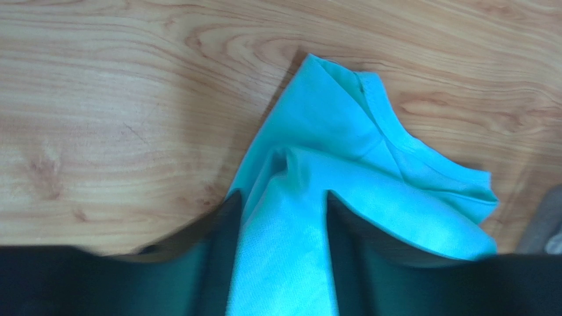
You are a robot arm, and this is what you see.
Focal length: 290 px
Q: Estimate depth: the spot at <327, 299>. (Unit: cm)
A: approximately 23.0 cm
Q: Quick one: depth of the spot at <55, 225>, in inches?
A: approximately 6.8 in
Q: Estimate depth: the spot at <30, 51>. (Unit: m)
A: approximately 0.139 m
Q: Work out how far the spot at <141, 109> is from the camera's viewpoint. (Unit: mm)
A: approximately 164 mm
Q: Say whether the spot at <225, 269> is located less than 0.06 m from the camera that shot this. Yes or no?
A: no
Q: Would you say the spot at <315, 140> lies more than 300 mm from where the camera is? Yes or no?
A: no
